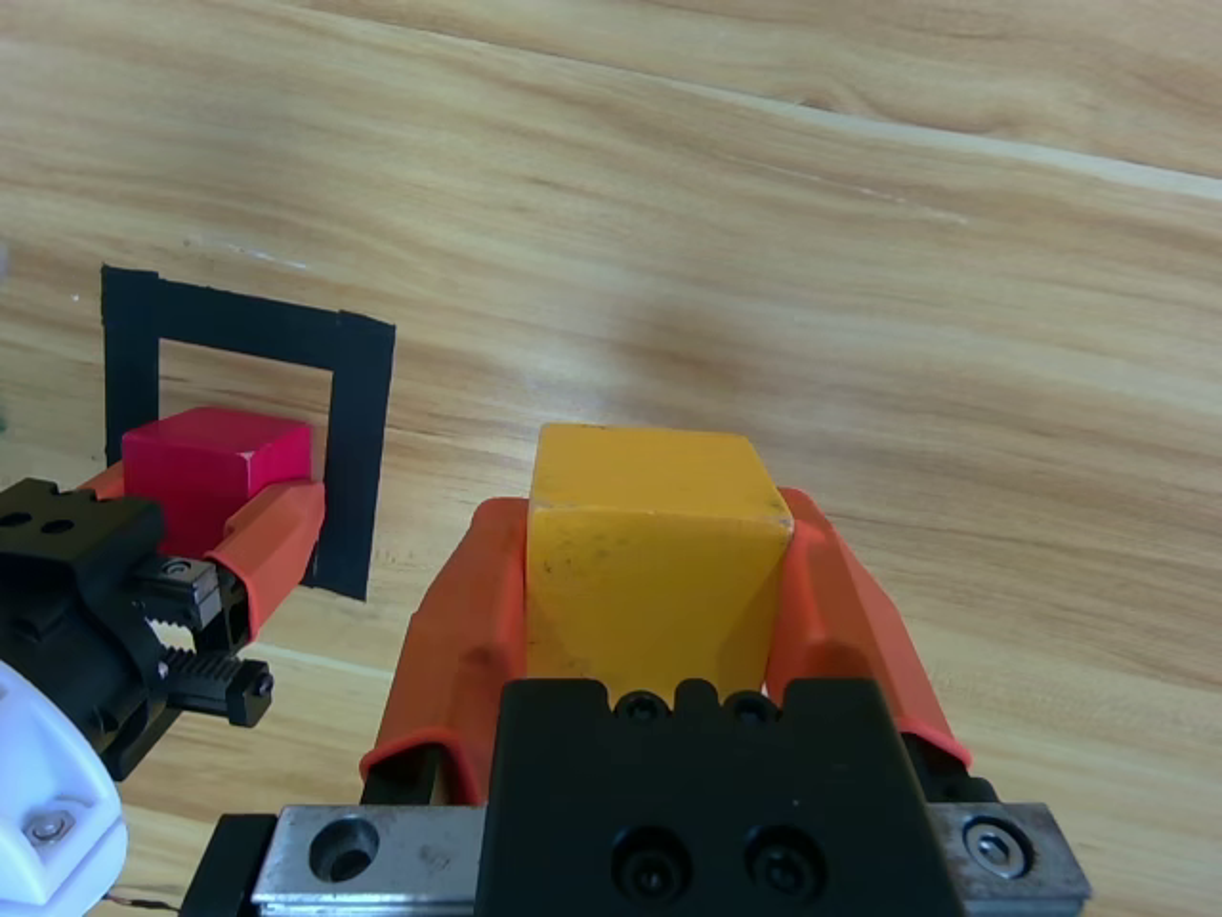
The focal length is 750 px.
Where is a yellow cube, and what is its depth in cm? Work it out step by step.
Pixel: (659, 533)
Endpoints: (528, 559), (778, 574)
Size in pixels = √((778 − 528)² + (574 − 559)²) = 250 px
Real size ≈ 4.2 cm
Distance = focal length × real size / size in pixels = 750 × 4.2 / 250 = 12.6 cm
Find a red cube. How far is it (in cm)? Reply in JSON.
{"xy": [201, 459], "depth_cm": 22.0}
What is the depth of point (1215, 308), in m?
0.222
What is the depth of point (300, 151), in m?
0.232
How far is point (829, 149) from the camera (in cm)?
21.9
